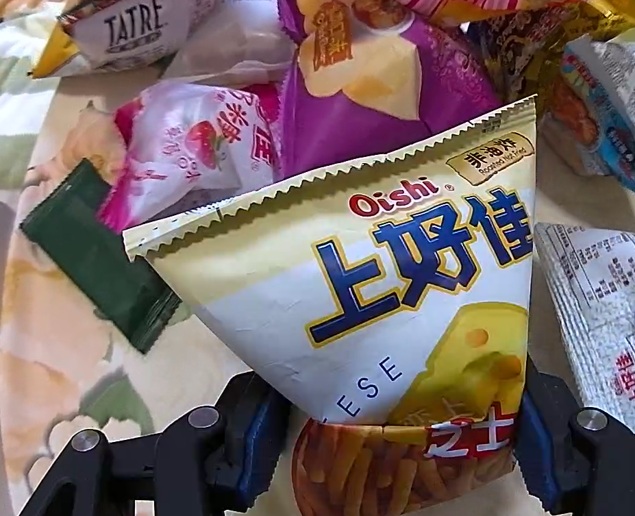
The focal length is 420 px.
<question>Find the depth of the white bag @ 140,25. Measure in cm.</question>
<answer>18.6 cm.</answer>
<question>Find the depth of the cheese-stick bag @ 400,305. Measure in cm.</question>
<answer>8.4 cm.</answer>
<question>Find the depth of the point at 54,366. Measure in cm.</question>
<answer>18.3 cm.</answer>
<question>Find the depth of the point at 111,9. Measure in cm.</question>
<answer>16.6 cm.</answer>
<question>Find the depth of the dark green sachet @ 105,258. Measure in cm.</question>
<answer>20.0 cm.</answer>
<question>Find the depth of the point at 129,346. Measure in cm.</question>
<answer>19.0 cm.</answer>
